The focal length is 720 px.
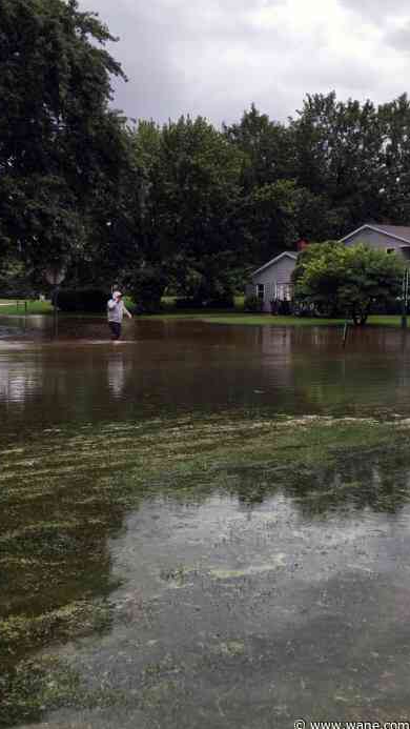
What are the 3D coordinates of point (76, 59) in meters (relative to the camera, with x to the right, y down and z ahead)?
(-5.58, -13.20, 31.21)

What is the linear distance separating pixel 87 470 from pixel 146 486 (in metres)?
0.75

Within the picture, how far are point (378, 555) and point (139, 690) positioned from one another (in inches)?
85.2

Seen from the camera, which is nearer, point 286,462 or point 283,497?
point 283,497

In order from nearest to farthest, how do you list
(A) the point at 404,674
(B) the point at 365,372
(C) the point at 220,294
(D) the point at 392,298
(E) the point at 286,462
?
(A) the point at 404,674 < (E) the point at 286,462 < (B) the point at 365,372 < (D) the point at 392,298 < (C) the point at 220,294

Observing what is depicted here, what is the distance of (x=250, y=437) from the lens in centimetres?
847

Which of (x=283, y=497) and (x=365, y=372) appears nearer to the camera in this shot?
(x=283, y=497)

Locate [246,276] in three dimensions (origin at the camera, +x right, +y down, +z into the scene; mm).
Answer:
(3618, -7694, 62902)

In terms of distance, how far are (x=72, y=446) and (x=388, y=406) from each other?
5.08 meters

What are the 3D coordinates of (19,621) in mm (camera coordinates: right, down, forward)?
(-950, 1313, 3703)

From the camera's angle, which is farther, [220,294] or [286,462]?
[220,294]

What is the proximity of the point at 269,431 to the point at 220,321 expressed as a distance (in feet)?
119

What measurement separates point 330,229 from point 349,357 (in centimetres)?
5835

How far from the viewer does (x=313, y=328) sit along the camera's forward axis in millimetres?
36964

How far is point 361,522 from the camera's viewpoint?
542 cm

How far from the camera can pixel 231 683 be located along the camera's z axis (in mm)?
3173

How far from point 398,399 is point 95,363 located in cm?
816

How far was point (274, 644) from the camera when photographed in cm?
351

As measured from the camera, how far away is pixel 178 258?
5786 centimetres

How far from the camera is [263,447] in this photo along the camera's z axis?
7868 mm

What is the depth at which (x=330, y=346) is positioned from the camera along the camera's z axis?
23.7 m

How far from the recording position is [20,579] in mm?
4224

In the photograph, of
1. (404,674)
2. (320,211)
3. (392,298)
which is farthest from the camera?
(320,211)
